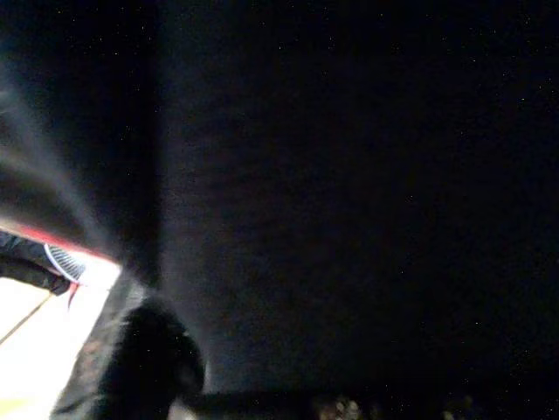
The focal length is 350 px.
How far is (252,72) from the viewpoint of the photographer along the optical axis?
5.7 centimetres

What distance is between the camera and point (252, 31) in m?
0.060

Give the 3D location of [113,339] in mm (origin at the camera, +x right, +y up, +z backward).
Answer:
(-27, -22, -57)

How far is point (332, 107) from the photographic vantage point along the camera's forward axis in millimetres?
58

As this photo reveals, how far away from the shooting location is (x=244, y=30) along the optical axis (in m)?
0.060

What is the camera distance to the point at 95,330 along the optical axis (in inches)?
2.35

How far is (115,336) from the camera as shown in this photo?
0.058 metres

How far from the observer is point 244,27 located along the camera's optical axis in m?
0.060

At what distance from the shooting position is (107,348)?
5.7 cm

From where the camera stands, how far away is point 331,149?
0.198ft
